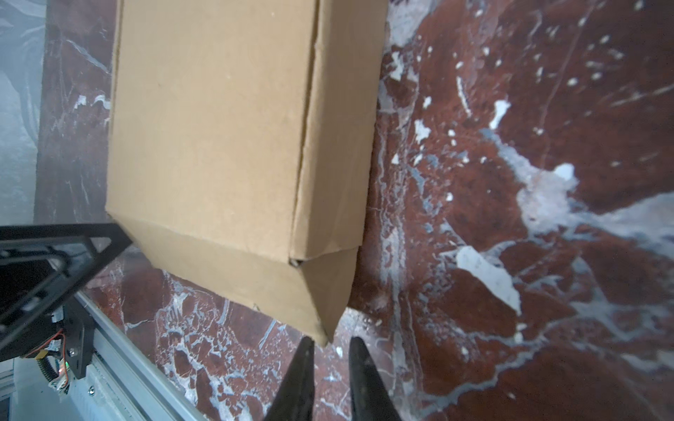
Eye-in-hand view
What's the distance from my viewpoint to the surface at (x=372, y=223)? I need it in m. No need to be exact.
about 0.12 meters

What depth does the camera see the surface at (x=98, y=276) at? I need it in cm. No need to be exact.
about 29 centimeters

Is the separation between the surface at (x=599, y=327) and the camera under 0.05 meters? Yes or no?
no

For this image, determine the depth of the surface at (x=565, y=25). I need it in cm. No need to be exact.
about 8 centimeters

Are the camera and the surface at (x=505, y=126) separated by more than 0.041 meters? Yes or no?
yes

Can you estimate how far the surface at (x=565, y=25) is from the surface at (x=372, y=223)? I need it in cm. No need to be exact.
about 10 centimeters

